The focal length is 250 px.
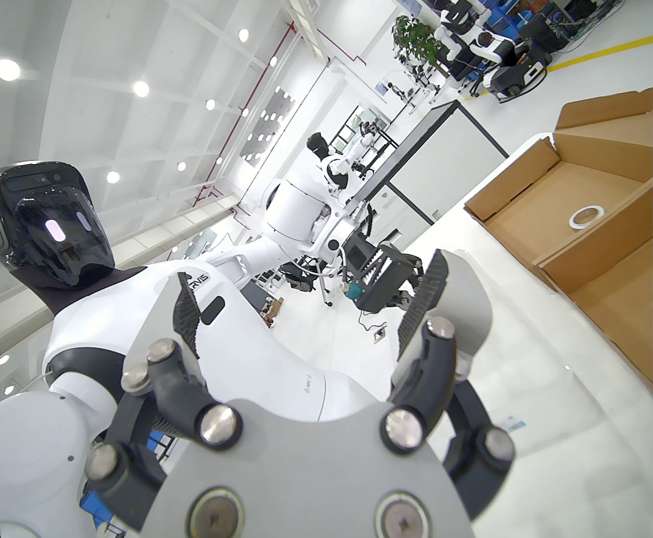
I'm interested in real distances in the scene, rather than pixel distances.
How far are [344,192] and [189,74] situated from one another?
11.838ft

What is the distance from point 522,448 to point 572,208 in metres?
0.408

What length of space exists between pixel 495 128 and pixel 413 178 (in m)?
2.492

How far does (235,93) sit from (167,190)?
2455mm

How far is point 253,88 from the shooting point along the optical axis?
5.291m

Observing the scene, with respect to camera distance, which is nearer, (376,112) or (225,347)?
(225,347)

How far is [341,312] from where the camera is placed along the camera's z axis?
9.368 ft

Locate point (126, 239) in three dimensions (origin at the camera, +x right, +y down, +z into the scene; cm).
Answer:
(-374.6, -40.4, 484.7)

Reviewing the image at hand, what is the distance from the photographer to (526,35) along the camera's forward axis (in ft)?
8.009

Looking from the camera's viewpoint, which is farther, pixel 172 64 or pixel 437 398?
pixel 172 64

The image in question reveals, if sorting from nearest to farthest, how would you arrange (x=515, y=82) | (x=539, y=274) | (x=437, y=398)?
(x=437, y=398) < (x=539, y=274) < (x=515, y=82)

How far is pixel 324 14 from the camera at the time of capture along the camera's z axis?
4546 millimetres

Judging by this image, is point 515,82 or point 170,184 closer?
point 515,82

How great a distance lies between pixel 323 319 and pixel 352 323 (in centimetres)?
74.9

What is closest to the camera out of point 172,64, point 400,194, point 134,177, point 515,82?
point 400,194

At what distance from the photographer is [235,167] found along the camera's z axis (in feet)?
19.555

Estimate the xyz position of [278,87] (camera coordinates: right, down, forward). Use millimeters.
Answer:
(-810, -3850, 5380)

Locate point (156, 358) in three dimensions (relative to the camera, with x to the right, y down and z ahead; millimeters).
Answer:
(-48, 31, 74)

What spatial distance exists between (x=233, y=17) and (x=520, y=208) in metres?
5.171

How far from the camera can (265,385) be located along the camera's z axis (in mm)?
407

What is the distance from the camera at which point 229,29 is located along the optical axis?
376.8 cm

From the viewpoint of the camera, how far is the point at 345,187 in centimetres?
209.3

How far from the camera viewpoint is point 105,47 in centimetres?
261.8
